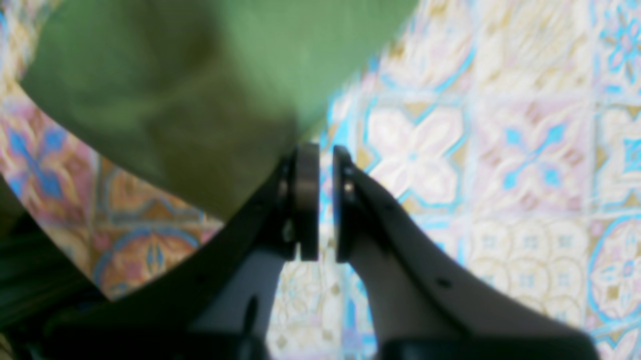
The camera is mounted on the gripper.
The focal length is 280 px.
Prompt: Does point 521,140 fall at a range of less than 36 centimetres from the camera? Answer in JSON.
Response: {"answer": true}

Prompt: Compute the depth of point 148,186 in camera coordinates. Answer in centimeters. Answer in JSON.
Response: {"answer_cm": 19.3}

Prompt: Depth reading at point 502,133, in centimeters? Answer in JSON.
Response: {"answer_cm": 19.8}

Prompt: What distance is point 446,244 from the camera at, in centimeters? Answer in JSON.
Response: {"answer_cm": 19.7}

